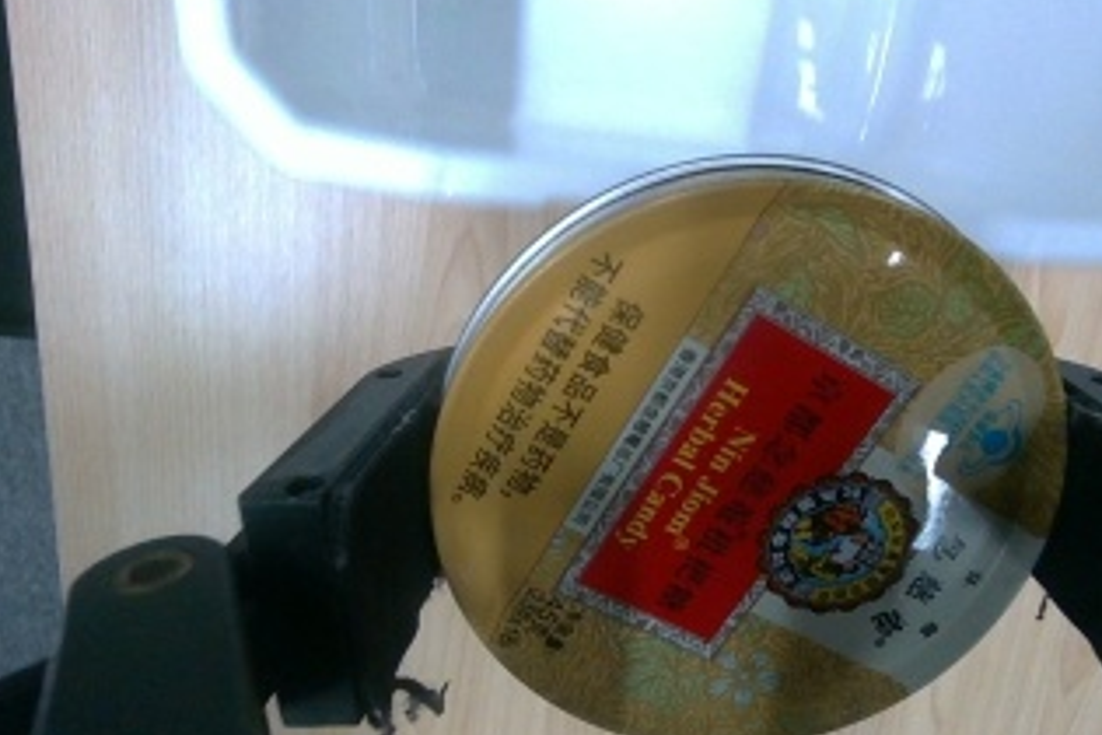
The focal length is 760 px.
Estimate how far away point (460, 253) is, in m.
0.246
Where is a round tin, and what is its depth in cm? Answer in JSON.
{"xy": [746, 460], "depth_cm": 7.9}
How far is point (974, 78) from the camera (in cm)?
25.5
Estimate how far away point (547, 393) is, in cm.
7.6
